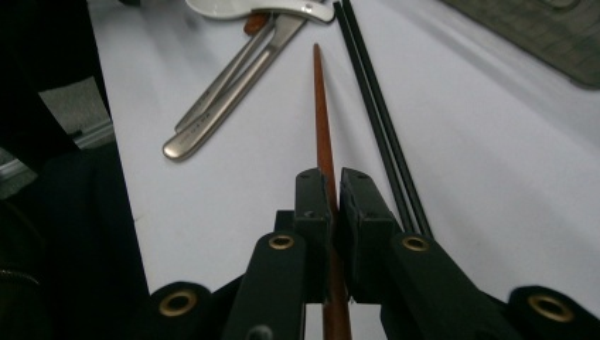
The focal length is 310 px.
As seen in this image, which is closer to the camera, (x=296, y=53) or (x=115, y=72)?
(x=296, y=53)

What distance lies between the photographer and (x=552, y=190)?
14.6 centimetres

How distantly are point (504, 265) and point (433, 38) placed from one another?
15.7cm

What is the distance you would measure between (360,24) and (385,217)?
21.0cm

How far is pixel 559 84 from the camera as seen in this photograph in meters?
0.177

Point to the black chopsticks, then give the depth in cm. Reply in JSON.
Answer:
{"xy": [375, 106], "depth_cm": 19.1}

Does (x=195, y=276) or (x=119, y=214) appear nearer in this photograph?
(x=195, y=276)

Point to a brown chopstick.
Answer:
[321,115]

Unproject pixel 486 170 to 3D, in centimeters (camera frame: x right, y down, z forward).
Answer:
(9.6, 0.0, 15.8)

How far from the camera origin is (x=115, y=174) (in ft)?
0.936

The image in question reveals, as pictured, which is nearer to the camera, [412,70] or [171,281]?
[171,281]

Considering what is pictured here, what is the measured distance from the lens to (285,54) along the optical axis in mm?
236

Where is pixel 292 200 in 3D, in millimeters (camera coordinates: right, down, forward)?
(-4, 17, 170)

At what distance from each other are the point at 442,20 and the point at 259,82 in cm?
14.1

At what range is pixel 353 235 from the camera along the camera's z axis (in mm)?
76

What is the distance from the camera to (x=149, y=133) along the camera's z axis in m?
0.217

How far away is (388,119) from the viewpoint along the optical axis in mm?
182

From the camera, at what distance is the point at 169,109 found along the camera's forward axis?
0.226 m

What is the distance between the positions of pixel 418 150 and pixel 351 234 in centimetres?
11.2
